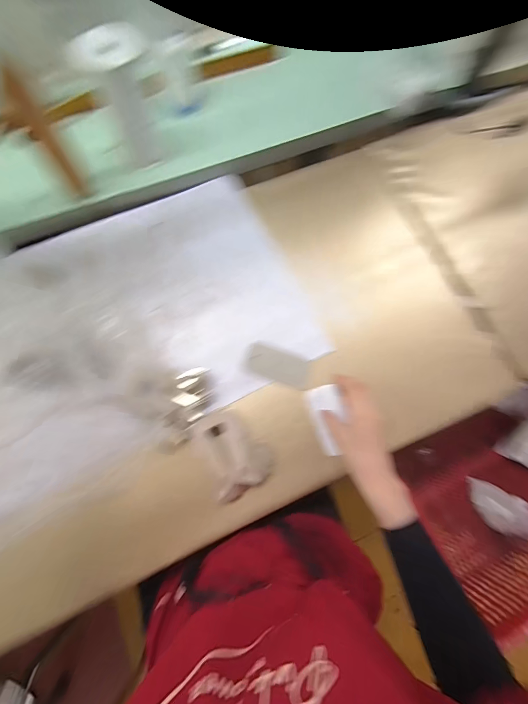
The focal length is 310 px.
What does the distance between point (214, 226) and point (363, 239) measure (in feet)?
0.883

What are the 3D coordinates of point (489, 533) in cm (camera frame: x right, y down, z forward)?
(55.3, 44.5, 75.2)

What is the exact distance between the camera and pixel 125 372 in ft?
1.308

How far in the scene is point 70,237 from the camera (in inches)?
19.84

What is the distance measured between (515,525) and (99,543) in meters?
0.866

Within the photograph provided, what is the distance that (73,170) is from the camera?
1.635ft

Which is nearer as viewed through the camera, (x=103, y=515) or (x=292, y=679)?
(x=292, y=679)

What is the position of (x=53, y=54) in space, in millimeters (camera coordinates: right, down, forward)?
(-352, -496, 511)

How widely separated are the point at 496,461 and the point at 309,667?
0.808 m

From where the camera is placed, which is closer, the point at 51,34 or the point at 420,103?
the point at 51,34

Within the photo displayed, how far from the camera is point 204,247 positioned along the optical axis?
0.528 m

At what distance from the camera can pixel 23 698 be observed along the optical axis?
572 mm

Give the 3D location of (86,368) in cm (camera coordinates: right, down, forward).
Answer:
(-21.1, 2.0, 36.3)

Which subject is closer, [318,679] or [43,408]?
[318,679]

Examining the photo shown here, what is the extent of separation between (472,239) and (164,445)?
24.78 inches

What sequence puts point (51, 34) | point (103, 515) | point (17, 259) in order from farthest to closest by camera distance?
point (51, 34), point (17, 259), point (103, 515)

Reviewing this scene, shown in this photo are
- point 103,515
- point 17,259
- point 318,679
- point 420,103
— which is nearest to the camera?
point 318,679

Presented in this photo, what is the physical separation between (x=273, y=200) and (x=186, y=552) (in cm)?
58.4

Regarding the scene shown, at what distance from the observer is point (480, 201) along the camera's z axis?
0.562 metres

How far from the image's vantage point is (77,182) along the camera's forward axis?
50.9 cm

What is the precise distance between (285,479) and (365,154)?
2.020 feet

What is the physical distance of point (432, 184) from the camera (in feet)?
1.898

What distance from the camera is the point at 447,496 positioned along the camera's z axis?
75.0cm
